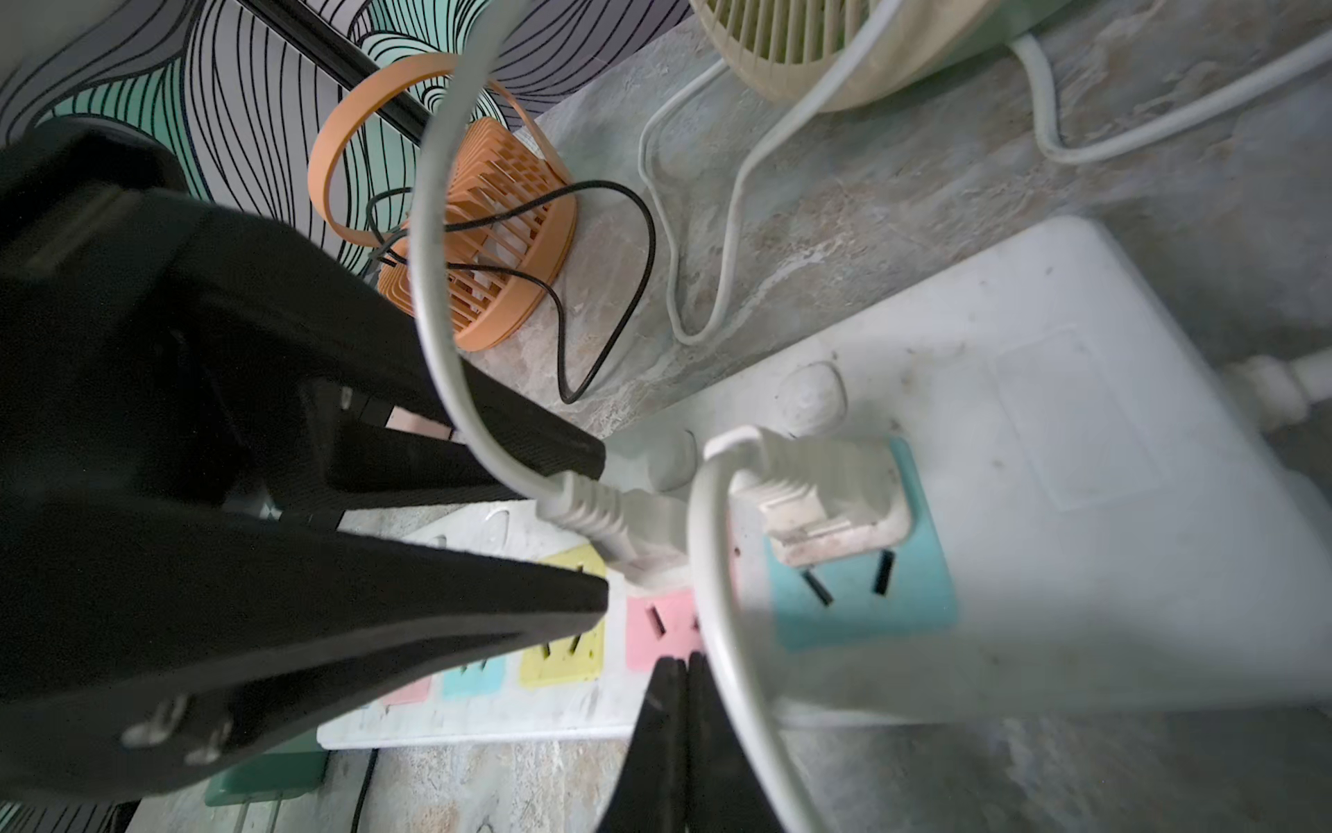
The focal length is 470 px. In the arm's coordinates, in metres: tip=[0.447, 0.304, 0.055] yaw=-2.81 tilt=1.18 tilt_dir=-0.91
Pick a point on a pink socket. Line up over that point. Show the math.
Pink socket: pixel (658, 632)
Spot straight below the gripper: (784, 697)
Offset right in the picture ≈ -0.013 m
Offset up in the picture ≈ 0.011 m
Picture right, in the arm's axes = (cos(yaw), sin(yaw)) = (cos(-2.81), sin(-2.81)) = (-0.946, -0.326)
Picture up, in the arm's axes = (-sin(yaw), cos(yaw)) = (0.326, -0.946)
Move = offset right × picture right + offset up × picture up = -0.013 × (-0.946, -0.326) + 0.011 × (0.326, -0.946) = (0.016, -0.006) m
New position = tip + move = (0.447, 0.304) + (0.016, -0.006) = (0.463, 0.298) m
Distance to move = √(0.016² + (-0.006)²) = 0.017 m
Lined up to begin with (within 0.02 m)? 0.017 < 0.02, so yes
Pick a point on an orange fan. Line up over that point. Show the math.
Orange fan: pixel (498, 230)
Spot straight below the gripper: (784, 697)
Offset right in the picture ≈ -0.131 m
Offset up in the picture ≈ 0.233 m
Picture right, in the arm's axes = (cos(yaw), sin(yaw)) = (cos(-2.81), sin(-2.81)) = (-0.946, -0.326)
Picture up, in the arm's axes = (-sin(yaw), cos(yaw)) = (0.326, -0.946)
Move = offset right × picture right + offset up × picture up = -0.131 × (-0.946, -0.326) + 0.233 × (0.326, -0.946) = (0.200, -0.178) m
New position = tip + move = (0.447, 0.304) + (0.200, -0.178) = (0.647, 0.126) m
Distance to move = √(0.200² + (-0.178)²) = 0.268 m
Lined up to begin with (within 0.02 m)? 0.268 ≥ 0.02, so no
